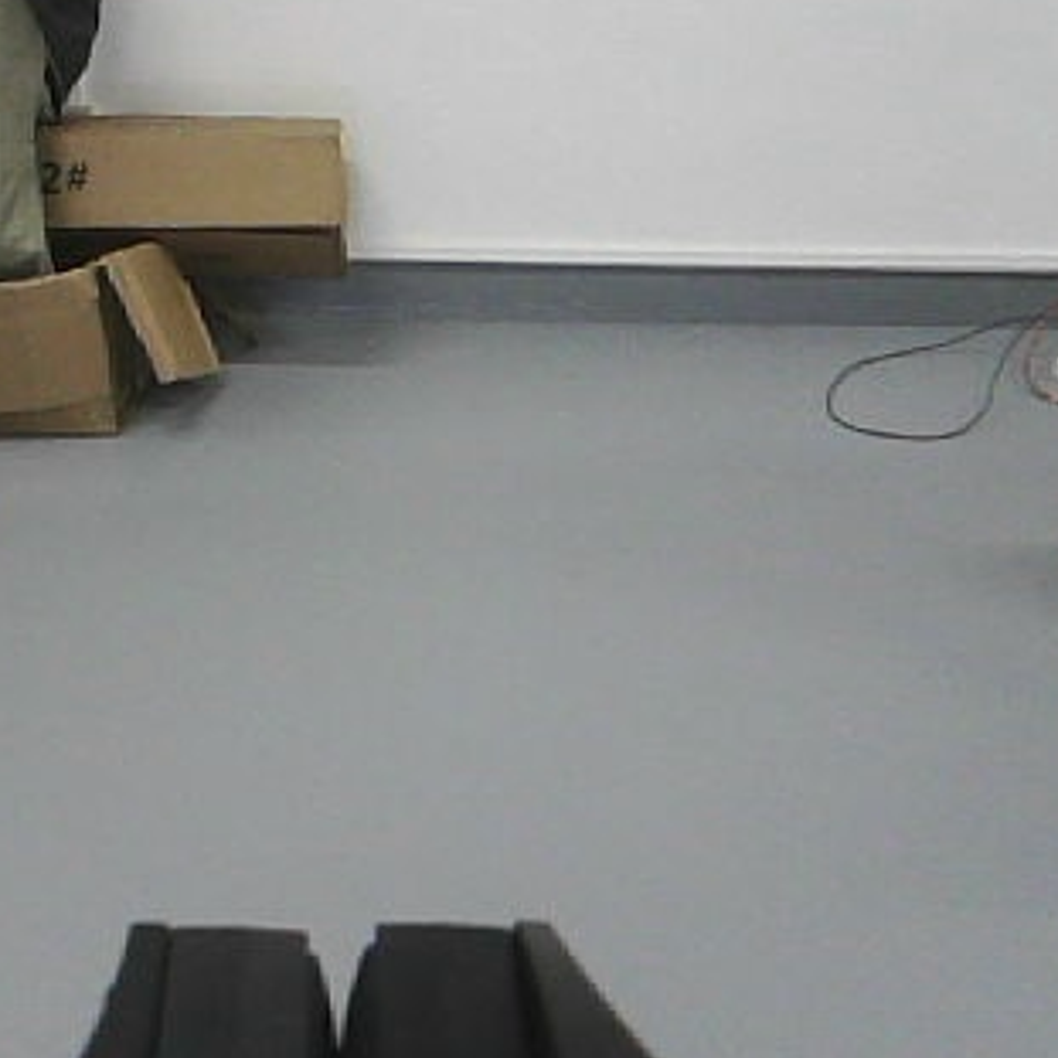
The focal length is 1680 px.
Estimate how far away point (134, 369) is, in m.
2.62
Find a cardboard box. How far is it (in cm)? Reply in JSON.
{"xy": [246, 195], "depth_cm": 261.8}
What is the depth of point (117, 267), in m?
2.47
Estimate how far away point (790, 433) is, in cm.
255.9
